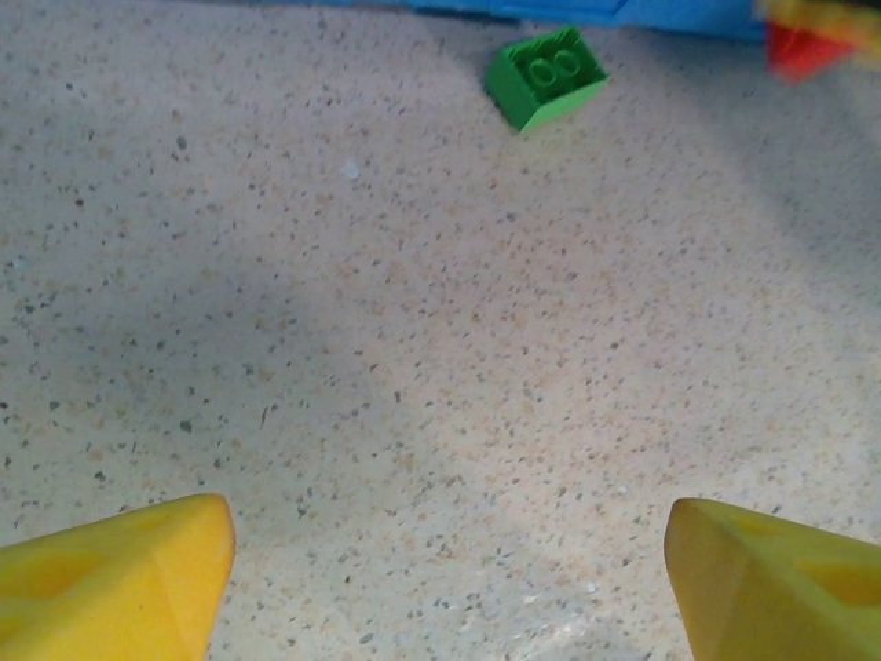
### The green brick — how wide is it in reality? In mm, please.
Approx. 37 mm.

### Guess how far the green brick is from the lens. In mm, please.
Approx. 245 mm.

